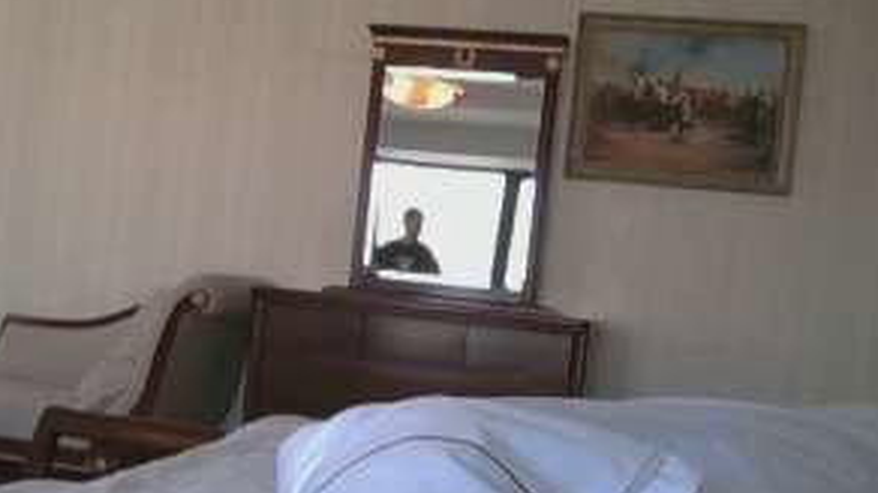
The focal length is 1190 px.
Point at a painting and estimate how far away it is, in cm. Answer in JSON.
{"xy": [690, 103], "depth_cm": 420.7}
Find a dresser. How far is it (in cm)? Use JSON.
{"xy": [335, 350], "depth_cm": 399.0}
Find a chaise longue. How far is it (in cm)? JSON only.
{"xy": [133, 386], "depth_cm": 388.6}
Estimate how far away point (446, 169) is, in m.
4.35
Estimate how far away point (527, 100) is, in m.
4.29
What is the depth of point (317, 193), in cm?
448.4
